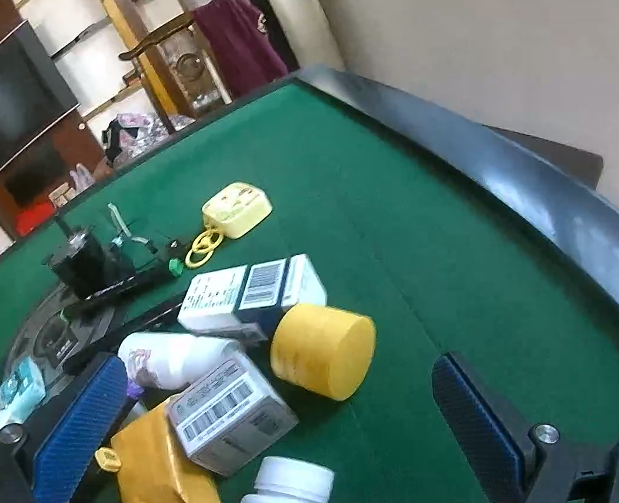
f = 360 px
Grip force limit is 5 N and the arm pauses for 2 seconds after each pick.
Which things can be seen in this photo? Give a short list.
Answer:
boxes with barcodes, white bottles, yellow cylinder, table, chair, gripper fingers
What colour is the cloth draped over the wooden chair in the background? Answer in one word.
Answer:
Maroon
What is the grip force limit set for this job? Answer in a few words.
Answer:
5 N
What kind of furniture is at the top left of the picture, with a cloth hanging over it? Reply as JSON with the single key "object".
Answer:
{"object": "chair"}
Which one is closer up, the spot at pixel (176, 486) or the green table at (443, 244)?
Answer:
The spot at pixel (176, 486).
